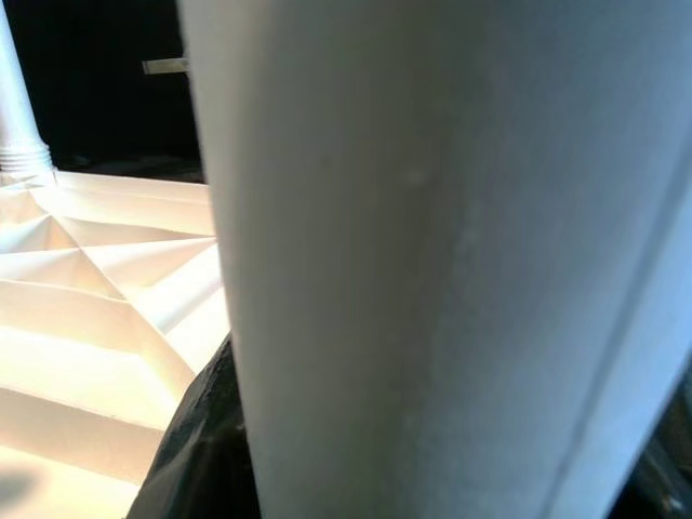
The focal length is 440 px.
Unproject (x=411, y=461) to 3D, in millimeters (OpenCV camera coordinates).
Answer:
(9, 29, 61)

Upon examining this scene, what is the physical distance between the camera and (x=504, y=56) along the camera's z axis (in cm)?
4.2

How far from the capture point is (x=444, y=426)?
58 mm

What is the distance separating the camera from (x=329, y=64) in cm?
4.5

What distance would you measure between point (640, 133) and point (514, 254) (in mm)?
18

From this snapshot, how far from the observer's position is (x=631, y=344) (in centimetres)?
5.6

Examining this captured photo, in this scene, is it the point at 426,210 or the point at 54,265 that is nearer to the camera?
the point at 426,210

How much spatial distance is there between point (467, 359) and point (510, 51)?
35 mm

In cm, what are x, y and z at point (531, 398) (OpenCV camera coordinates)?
(2.4, 1.9, 5.7)

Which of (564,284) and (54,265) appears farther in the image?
(54,265)

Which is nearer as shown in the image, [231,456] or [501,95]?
[501,95]

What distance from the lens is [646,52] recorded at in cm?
4.4

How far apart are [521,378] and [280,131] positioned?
42mm

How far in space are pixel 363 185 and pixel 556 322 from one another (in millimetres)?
29

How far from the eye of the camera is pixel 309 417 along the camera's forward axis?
0.200 feet

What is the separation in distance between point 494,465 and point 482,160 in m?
0.043

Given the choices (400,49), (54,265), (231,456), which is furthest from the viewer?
(54,265)

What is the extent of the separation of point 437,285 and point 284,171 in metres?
0.022

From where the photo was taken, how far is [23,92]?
458 millimetres

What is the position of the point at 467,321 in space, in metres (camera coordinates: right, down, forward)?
(0.014, 0.008, 0.052)

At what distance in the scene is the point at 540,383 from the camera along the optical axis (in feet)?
0.184

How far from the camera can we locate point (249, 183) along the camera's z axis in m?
0.052

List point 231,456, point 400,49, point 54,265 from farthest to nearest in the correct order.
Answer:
point 54,265 → point 231,456 → point 400,49
